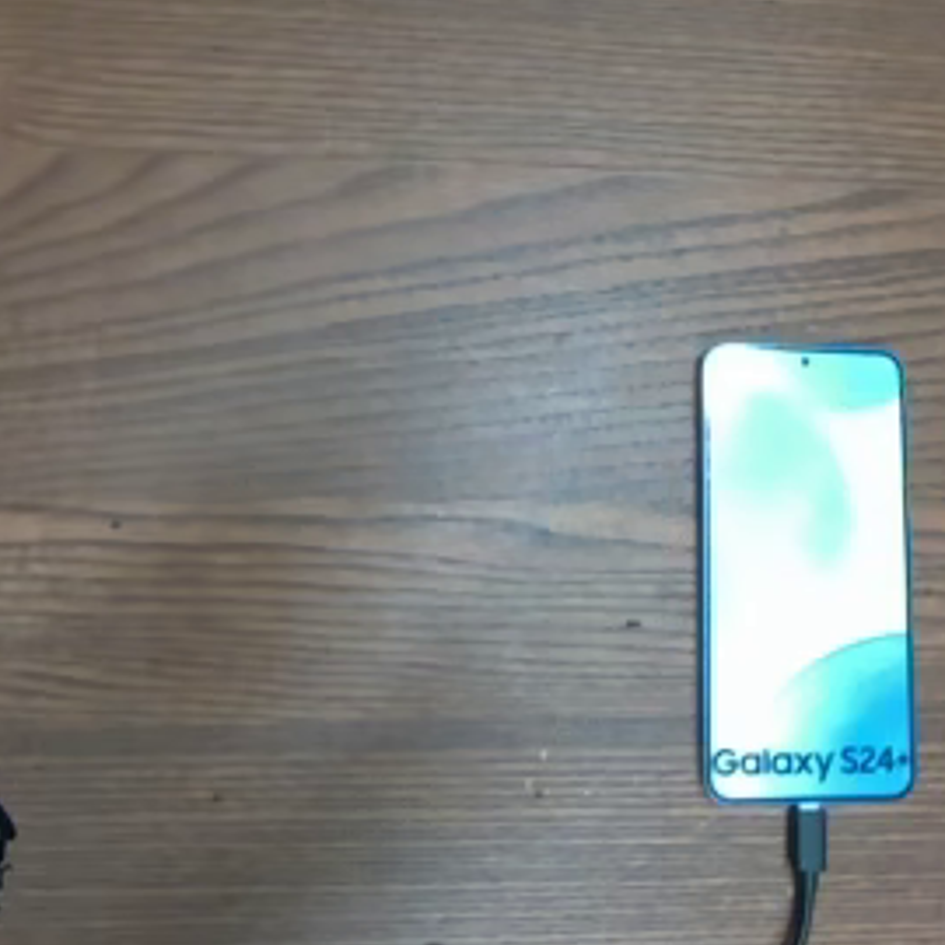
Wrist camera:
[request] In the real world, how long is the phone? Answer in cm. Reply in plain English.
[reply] Roughly 15.8 centimeters.
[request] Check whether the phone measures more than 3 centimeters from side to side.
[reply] yes
